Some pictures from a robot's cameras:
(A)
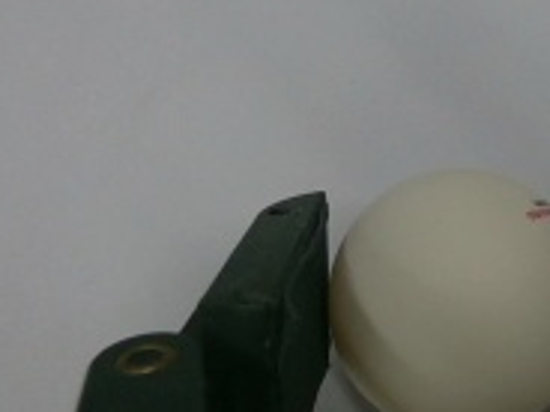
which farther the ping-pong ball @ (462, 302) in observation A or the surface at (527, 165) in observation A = The surface at (527, 165) in observation A.
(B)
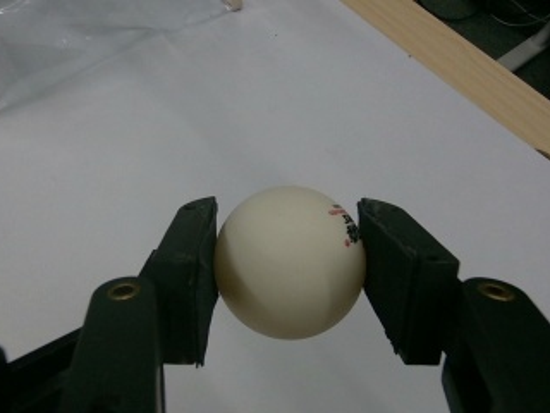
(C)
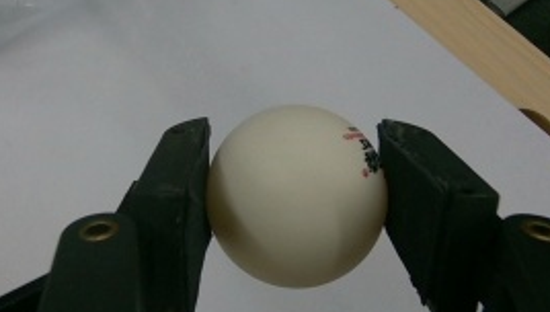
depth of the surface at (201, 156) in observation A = 13 centimeters.
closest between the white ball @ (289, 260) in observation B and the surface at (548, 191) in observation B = The white ball @ (289, 260) in observation B.
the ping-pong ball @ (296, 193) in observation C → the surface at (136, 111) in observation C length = 22 centimeters.
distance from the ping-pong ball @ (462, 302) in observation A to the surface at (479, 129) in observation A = 6 centimeters.
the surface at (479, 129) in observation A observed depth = 13 centimeters.
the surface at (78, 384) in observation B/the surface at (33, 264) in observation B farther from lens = The surface at (33, 264) in observation B.
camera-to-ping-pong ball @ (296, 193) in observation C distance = 9 centimeters.
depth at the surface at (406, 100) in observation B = 31 centimeters.
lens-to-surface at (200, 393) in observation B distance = 19 centimeters.
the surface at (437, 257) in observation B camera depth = 8 centimeters.
